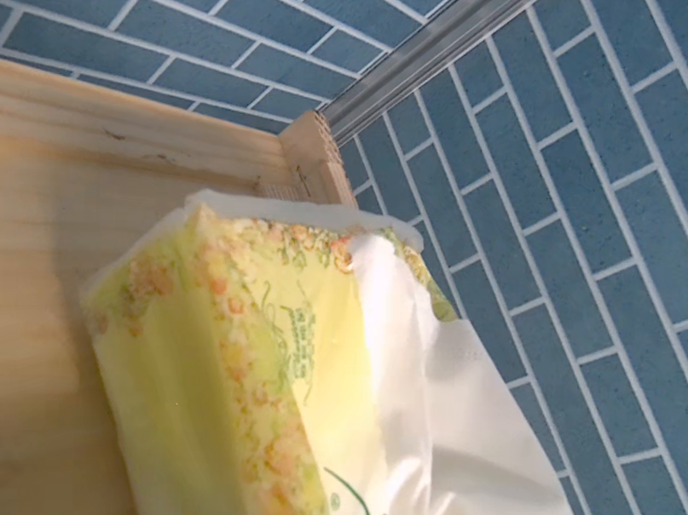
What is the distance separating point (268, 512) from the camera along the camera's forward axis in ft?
0.29

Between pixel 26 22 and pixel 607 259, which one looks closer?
pixel 26 22

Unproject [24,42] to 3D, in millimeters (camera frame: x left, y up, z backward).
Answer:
(218, 135, -390)

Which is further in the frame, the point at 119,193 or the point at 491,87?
the point at 491,87

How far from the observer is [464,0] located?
0.57 m

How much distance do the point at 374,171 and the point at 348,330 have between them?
0.52m

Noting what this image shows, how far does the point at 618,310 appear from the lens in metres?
0.54

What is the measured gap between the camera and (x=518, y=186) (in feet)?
1.87

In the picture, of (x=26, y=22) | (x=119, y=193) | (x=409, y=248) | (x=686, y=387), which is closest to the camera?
(x=119, y=193)

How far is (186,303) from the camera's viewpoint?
99mm

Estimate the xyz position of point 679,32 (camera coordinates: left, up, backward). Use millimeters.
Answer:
(-270, 167, -513)

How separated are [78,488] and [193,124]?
103 mm

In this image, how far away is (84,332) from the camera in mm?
111

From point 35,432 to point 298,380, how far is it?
1.93 inches

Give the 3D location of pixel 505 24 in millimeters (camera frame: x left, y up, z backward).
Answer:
(-147, 199, -574)

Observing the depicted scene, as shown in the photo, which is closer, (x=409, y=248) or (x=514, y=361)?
(x=409, y=248)

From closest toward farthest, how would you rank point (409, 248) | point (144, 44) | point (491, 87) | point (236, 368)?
1. point (236, 368)
2. point (409, 248)
3. point (144, 44)
4. point (491, 87)

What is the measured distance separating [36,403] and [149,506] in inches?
1.06

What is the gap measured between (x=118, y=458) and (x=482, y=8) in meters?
0.55

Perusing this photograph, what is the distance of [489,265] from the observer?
58.7 centimetres

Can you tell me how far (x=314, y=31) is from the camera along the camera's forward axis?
0.52 m

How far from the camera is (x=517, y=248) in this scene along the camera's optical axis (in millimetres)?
573
